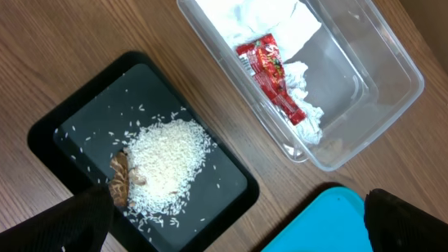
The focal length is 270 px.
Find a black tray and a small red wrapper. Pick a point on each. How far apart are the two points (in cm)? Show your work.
Black tray: pixel (100, 110), depth ≈ 37.4 cm
Small red wrapper: pixel (258, 54), depth ≈ 37.9 cm
Offset in the image plane ≈ 23.7 cm
Depth offset = 37.9 − 37.4 = 0.5 cm
Distance = √(offset in the image plane² + depth offset²) = √(23.7² + 0.5²) = 23.7 cm
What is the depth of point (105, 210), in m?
0.09
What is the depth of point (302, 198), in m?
0.42
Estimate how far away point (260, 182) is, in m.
0.41
